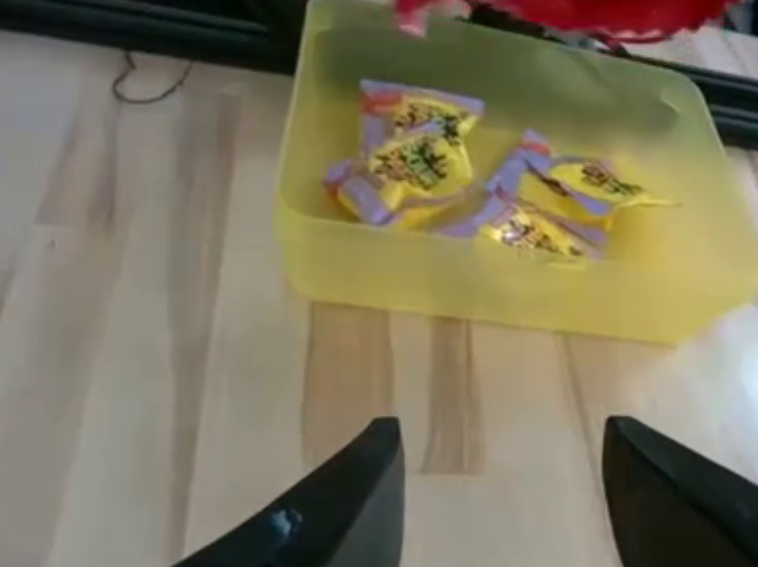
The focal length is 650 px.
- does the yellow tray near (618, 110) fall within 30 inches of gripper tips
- Yes.
